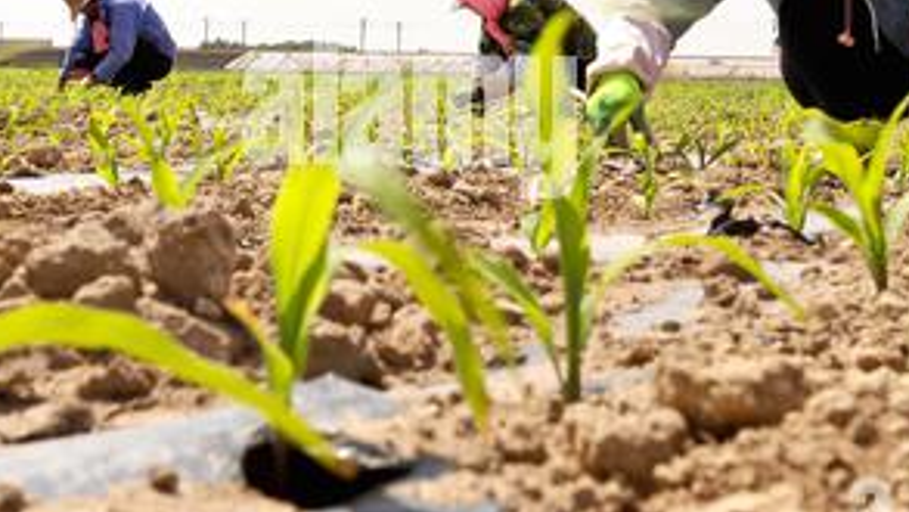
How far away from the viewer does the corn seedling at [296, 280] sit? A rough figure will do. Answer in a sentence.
The range from the camera to the corn seedling at [296, 280] is 85 cm.
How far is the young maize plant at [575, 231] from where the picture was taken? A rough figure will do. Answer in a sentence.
The young maize plant at [575, 231] sits 94 cm from the camera.
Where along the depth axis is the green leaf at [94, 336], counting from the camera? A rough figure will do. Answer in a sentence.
Relative to the camera, the green leaf at [94, 336] sits at a depth of 75 cm.
